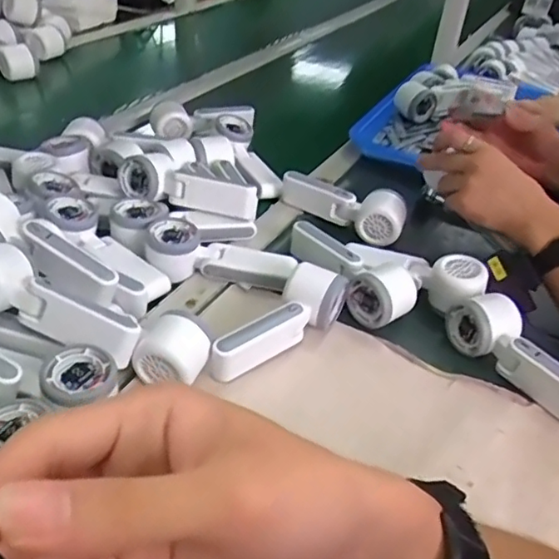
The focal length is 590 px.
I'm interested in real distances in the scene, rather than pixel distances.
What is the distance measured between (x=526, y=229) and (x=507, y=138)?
16.1cm

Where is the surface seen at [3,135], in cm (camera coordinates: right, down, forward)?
(-50.5, -26.4, 107.5)

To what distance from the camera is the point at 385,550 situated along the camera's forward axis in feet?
0.722

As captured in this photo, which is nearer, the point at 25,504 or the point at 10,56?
the point at 25,504

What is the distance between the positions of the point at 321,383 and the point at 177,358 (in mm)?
143

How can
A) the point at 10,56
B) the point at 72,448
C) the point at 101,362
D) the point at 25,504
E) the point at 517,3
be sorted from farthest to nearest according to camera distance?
the point at 517,3
the point at 10,56
the point at 101,362
the point at 72,448
the point at 25,504

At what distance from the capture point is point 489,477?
1.650 ft

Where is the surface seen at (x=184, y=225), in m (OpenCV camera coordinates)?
(-0.106, -0.060, 0.651)

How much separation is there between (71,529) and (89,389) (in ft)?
1.059

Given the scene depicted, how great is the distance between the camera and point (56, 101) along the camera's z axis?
112.1 cm

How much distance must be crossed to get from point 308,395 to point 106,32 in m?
1.130

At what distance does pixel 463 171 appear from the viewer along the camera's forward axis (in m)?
0.647

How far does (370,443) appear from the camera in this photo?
20.40 inches

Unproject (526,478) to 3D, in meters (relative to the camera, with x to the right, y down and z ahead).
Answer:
(0.213, 0.172, 0.506)

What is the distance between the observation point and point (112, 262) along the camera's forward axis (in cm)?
63.4

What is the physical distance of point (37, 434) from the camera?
17.6 centimetres

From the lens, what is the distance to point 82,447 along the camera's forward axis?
180 millimetres

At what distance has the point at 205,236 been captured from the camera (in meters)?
0.668

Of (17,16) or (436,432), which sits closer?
(436,432)

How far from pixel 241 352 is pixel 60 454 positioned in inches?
13.73

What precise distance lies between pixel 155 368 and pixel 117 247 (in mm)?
192

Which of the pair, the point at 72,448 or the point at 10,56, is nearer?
the point at 72,448

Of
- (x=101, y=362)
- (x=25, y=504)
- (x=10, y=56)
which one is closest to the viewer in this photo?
(x=25, y=504)
